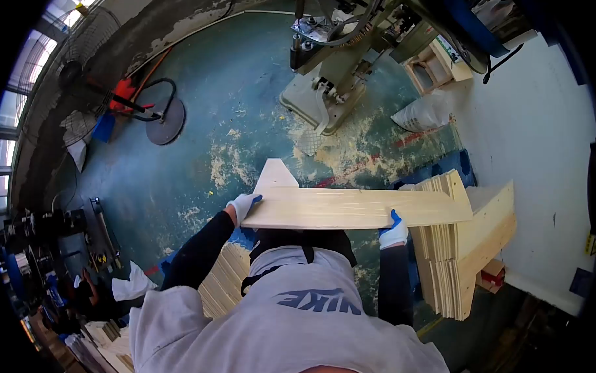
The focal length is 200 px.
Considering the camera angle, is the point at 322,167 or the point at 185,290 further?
the point at 322,167

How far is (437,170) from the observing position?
1367 mm

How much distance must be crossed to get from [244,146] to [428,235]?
140.0 cm

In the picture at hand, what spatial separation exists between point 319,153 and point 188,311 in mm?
1294

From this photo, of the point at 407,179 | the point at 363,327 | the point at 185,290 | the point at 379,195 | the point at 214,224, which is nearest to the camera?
the point at 363,327

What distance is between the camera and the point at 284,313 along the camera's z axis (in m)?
0.246

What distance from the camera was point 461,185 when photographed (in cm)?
79.4

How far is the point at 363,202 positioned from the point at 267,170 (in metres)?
0.437

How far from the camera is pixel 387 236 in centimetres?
49.2

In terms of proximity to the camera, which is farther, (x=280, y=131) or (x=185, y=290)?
(x=280, y=131)

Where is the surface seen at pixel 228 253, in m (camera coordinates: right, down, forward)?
(-0.428, 0.414, 1.142)

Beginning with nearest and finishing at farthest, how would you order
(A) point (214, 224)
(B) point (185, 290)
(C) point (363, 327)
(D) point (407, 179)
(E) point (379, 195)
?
1. (C) point (363, 327)
2. (B) point (185, 290)
3. (A) point (214, 224)
4. (E) point (379, 195)
5. (D) point (407, 179)

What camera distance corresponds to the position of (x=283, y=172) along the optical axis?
2.728 feet

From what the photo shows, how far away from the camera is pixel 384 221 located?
54.0 centimetres

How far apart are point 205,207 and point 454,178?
5.248ft

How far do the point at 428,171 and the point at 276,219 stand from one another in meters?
1.380

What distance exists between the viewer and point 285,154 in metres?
1.407

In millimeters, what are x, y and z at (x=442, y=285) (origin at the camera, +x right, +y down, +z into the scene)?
(1006, 687, 1001)

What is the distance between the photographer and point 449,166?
1.362 metres

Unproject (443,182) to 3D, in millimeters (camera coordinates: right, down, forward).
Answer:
(769, -23, 859)

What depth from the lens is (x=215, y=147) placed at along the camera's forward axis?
1.353 m

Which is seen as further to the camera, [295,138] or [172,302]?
[295,138]

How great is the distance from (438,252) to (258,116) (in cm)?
155.0
